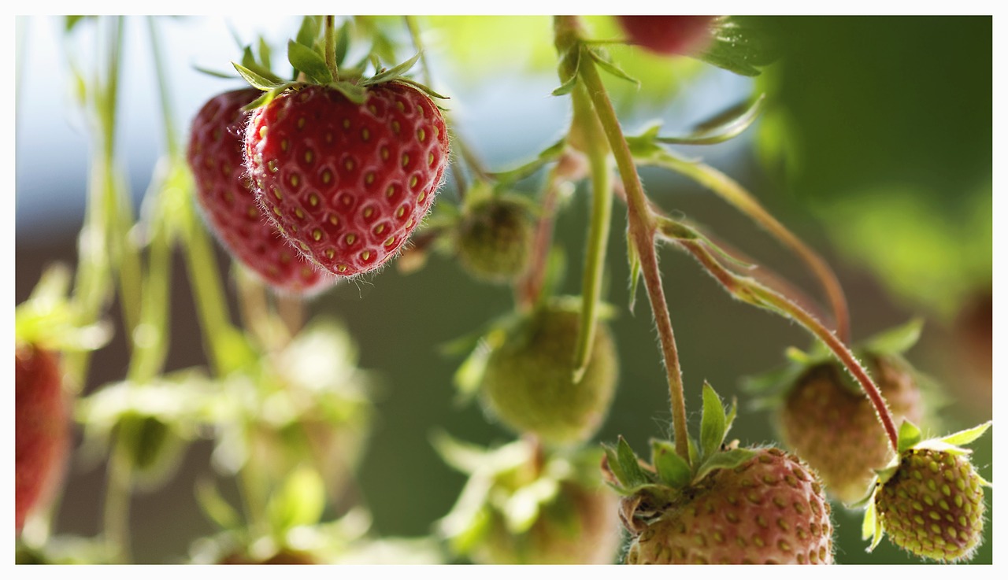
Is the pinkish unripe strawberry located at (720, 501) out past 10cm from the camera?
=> yes
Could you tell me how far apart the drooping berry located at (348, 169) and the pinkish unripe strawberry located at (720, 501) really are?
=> 7.6cm
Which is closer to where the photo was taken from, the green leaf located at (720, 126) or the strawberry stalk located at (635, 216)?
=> the strawberry stalk
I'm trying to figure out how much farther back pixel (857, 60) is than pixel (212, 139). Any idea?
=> 5.6cm
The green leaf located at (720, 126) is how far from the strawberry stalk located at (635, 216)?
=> 4.6cm
